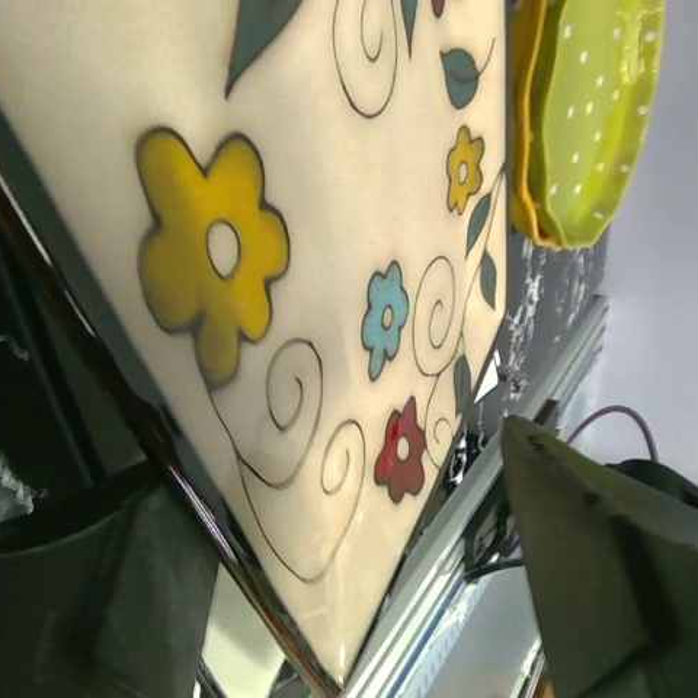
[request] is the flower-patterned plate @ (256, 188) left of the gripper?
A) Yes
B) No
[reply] A
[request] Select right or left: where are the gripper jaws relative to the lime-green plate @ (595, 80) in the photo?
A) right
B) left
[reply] B
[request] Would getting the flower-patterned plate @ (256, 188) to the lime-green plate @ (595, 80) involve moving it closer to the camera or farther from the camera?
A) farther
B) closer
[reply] A
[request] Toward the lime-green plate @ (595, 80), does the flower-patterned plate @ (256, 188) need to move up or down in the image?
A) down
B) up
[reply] B
